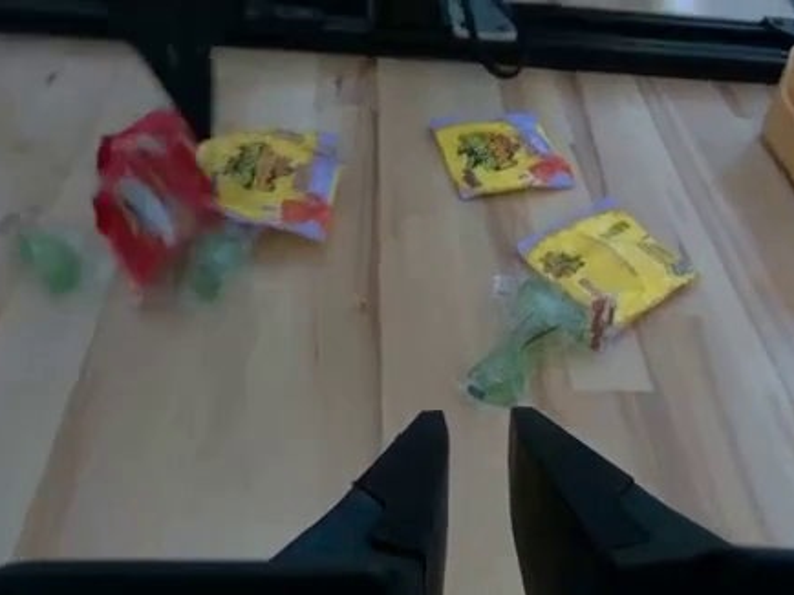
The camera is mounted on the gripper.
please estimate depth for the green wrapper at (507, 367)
about 11.3 inches
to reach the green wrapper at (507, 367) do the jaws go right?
yes
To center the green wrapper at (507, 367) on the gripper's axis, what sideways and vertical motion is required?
right by 1.5 inches, then down by 2.4 inches
